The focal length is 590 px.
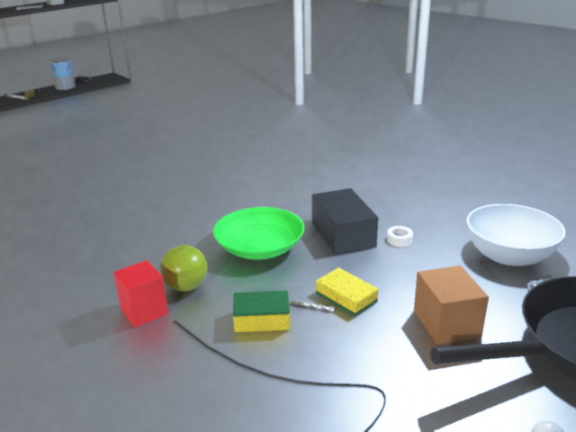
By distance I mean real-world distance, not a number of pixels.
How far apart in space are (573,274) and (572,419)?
0.353 metres

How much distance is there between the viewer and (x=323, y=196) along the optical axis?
1208 mm

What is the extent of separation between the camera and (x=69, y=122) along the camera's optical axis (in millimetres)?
1875

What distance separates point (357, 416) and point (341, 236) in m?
0.404

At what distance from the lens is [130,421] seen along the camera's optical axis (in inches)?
30.81

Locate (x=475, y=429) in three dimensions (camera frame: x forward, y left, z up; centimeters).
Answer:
(76.7, -23.8, -27.2)

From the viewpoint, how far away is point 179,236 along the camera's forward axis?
1215 mm

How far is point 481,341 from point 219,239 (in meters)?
0.502

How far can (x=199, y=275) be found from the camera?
3.331ft

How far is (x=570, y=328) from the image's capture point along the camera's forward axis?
0.933 metres

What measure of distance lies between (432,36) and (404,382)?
7.456 feet

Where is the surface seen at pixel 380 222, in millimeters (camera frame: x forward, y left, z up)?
(1245, -192, -14)

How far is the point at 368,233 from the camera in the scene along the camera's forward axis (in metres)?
1.138

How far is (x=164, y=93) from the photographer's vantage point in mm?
2132

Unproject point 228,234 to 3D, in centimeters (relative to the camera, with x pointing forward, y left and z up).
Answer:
(118.1, 12.0, -3.7)

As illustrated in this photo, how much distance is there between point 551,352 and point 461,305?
0.429ft

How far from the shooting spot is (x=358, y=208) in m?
1.159

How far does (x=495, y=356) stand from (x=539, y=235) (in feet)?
1.327
